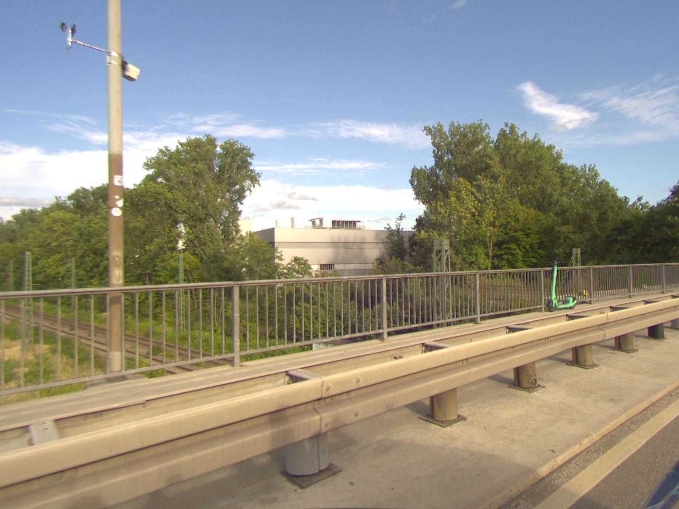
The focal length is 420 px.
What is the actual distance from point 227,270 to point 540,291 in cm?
5987

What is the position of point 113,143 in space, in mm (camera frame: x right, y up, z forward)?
(-2448, 1159, 4646)

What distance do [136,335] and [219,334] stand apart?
14.6 metres

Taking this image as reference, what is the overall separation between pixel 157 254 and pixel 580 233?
69.5 metres

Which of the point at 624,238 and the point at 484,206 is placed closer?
the point at 624,238

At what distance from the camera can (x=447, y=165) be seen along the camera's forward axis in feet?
246

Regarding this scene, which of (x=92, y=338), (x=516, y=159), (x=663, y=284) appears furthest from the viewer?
(x=516, y=159)

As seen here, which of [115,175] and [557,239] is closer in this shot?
[115,175]

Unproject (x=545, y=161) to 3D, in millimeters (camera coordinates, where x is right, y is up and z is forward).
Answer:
(33717, 14614, 67594)

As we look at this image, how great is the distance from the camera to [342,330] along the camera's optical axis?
47.3 meters

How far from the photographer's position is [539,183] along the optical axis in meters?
65.1

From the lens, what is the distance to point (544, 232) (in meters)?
52.9

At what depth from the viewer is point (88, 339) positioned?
197ft

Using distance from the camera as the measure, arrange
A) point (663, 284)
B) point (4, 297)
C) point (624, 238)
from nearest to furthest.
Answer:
point (4, 297), point (663, 284), point (624, 238)

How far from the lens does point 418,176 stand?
3010 inches

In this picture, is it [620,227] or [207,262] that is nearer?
[620,227]

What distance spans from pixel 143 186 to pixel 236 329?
37208 millimetres

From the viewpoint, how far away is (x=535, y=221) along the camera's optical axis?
51.7m

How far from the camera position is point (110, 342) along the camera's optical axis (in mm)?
56380

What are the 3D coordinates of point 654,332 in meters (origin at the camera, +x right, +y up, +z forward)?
(5.14, -1.22, 6.69)

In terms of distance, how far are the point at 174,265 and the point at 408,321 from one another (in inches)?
1754

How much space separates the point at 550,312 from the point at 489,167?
66.6 m

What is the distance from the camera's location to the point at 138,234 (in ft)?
267
